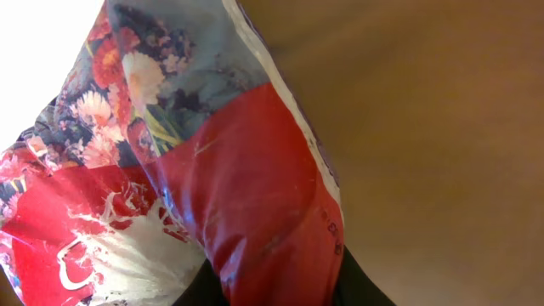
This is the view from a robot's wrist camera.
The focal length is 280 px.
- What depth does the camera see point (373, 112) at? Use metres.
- Point (373, 112) lies at roughly 0.234 meters from the camera.
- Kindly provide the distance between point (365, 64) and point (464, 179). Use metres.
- Between point (365, 64) and point (464, 179), the distance is 0.124 meters.
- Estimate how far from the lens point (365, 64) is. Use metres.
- From the look of it, point (365, 64) is 0.241 meters from the camera.
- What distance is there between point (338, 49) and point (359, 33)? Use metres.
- Straight-line distance, point (338, 49) to point (359, 33): 0.023 meters.
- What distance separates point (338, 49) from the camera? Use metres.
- Point (338, 49) has a depth from the camera of 0.247 meters.
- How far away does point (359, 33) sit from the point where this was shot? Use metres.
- The camera is separated from point (359, 33) by 0.245 meters.
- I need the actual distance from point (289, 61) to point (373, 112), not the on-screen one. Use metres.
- The direct distance between point (289, 61) and point (373, 112) works out to 0.088 meters.
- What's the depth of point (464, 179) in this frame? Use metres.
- Relative to the camera, point (464, 179) sits at a depth of 0.215 meters.
